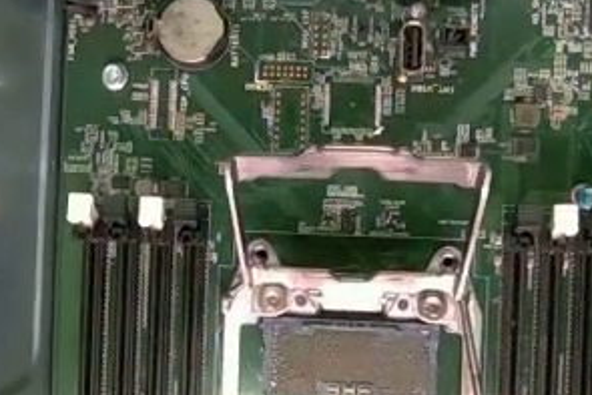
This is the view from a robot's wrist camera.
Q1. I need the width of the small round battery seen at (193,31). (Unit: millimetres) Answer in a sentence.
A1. Side to side, the width of the small round battery seen at (193,31) is about 19 mm.

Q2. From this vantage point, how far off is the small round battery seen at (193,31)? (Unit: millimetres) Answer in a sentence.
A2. The range from the camera to the small round battery seen at (193,31) is 236 mm.

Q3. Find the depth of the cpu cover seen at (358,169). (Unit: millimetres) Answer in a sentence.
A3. The camera sees the cpu cover seen at (358,169) at a depth of 235 mm.

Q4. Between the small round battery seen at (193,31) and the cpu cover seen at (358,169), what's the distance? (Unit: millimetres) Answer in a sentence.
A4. The distance separating the small round battery seen at (193,31) and the cpu cover seen at (358,169) is roughly 64 mm.

